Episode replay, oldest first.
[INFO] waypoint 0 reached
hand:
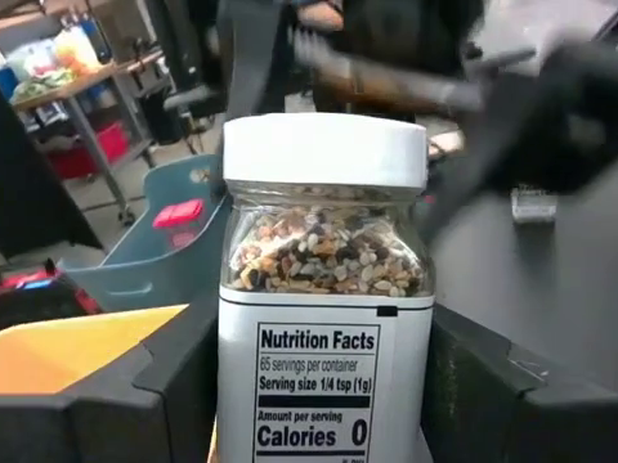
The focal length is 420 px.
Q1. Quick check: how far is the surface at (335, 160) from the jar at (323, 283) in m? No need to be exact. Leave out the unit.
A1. 0.02

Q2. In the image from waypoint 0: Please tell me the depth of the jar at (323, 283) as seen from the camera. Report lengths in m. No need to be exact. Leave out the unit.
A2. 0.08

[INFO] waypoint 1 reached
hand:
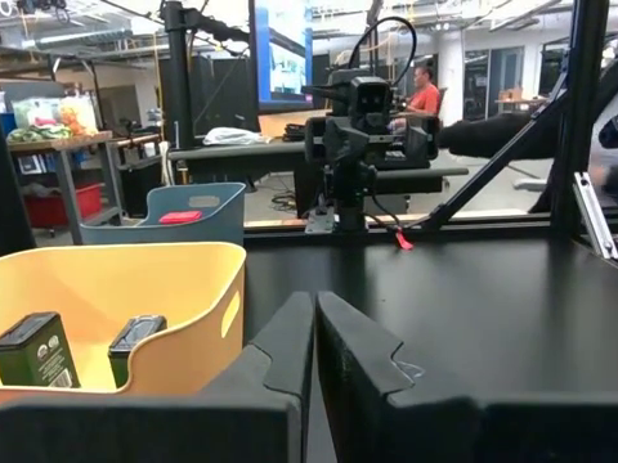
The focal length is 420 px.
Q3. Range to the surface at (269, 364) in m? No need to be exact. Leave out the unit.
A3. 0.07

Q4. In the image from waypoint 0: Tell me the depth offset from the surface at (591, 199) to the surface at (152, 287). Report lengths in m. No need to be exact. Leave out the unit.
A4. -0.08

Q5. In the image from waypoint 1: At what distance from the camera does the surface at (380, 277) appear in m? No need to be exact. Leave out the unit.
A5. 0.61

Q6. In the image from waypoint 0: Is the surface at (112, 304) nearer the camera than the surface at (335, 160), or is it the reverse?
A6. surface at (335, 160)

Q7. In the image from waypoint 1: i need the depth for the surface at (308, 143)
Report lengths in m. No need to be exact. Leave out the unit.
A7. 0.57

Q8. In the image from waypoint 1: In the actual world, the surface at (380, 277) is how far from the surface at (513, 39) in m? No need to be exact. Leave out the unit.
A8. 5.14

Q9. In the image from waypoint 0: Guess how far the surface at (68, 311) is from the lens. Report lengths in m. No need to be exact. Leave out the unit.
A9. 1.73

